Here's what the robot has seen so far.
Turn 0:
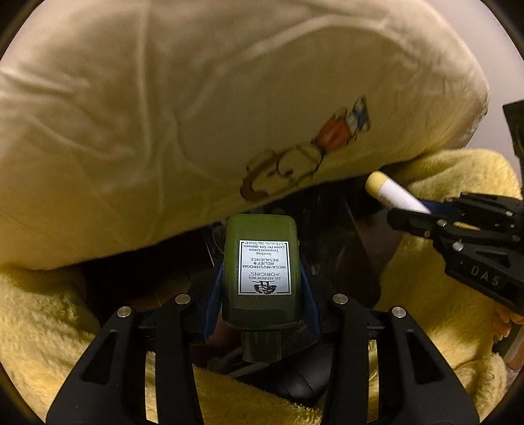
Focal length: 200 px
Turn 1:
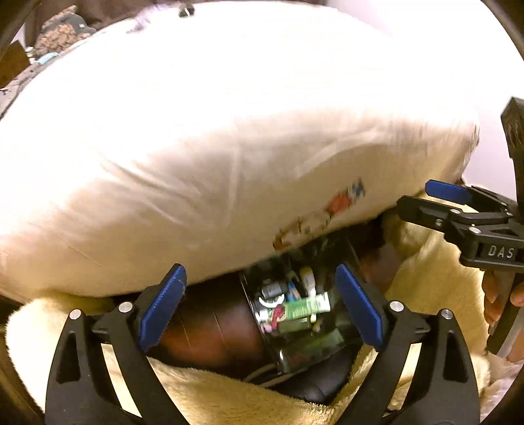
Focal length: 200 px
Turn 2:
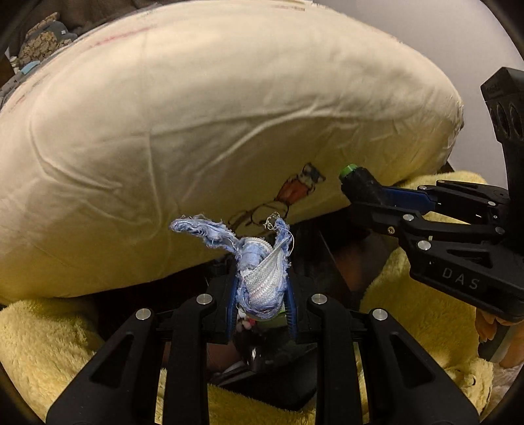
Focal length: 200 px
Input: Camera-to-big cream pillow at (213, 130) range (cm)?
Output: 10.5 centimeters
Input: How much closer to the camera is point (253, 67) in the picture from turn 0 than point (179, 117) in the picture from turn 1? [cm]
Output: 2.8 centimeters
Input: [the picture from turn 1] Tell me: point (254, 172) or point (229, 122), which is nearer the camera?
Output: point (229, 122)
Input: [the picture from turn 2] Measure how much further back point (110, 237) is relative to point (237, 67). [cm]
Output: 2.3 centimeters
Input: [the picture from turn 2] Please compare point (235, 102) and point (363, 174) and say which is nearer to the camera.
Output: point (235, 102)
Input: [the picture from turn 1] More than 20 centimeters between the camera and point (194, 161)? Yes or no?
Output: no
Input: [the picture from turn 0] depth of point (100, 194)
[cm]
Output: 8.1 centimeters
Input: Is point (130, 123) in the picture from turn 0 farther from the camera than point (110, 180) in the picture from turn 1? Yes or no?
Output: no
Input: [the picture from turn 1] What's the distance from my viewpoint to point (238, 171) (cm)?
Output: 11.9 centimeters
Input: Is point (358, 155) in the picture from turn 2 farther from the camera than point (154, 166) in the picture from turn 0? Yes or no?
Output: yes
